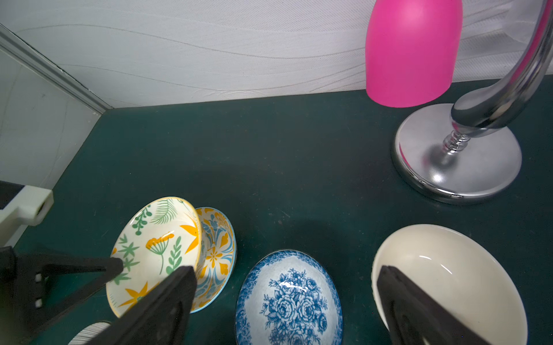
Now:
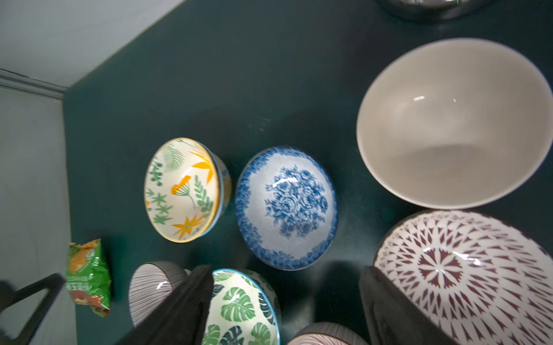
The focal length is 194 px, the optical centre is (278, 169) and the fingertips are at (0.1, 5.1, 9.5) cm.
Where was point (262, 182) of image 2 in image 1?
[268, 276]
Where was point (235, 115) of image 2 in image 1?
[259, 199]
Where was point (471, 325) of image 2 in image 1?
out of view
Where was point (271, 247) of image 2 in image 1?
out of view
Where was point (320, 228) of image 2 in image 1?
out of view
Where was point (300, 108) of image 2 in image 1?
[319, 219]
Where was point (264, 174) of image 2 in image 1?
[274, 269]
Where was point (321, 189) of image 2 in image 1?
[323, 305]
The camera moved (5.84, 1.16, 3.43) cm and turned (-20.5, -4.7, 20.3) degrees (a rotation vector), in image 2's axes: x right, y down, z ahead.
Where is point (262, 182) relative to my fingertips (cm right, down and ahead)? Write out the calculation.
Match in image 1: (268, 276)
Lens distortion: small
Corrected for the turn = (268, 276) rotated by (20.5, 4.7, -20.3) degrees = (306, 194)
Disparity in x = 306 − 262 = 44 px
Pixels from centre = 306 − 278 = 28 px
Depth = (focal length × move right − pixels from centre × move ahead) ÷ disparity = (194 × 5.84 − 28 × 3.43) ÷ 44 = (1132.96 − 96.04) ÷ 44 = 1036.92 ÷ 44 = 23.6 cm
Right of the camera = (x − centre x) × depth ÷ focal length = (262 − 278) × 23.6 ÷ 194 = -1.9 cm
Down from the camera = (y − centre y) × depth ÷ focal length = (182 − 169) × 23.6 ÷ 194 = 1.6 cm
From the fingertips = (right, down, depth) − fingertips = (-1.9, 1.6, 23.6) − (0.1, 5.1, 9.5) = (-2.0, -3.5, 14.1) cm
Would the fingertips close on that exact spot? no
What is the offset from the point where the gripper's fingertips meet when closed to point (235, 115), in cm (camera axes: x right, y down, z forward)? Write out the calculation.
Match in image 1: (259, 199)
Lens distortion: small
Corrected for the turn = (259, 199) rotated by (20.5, 4.7, -20.3) degrees = (274, 132)
Disparity in x = 274 − 235 = 39 px
Pixels from centre = 274 − 278 = -4 px
Depth = (focal length × move right − pixels from centre × move ahead) ÷ disparity = (194 × 5.84 − (-4) × 3.43) ÷ 39 = (1132.96 − (-13.72)) ÷ 39 = 1146.68 ÷ 39 = 29.4 cm
Right of the camera ≈ -6.6 cm
Down from the camera ≈ -7.7 cm
From the fingertips = (right, down, depth) − fingertips = (-6.6, -7.7, 29.4) − (0.1, 5.1, 9.5) = (-6.7, -12.8, 19.9) cm
Would the fingertips close on that exact spot? no
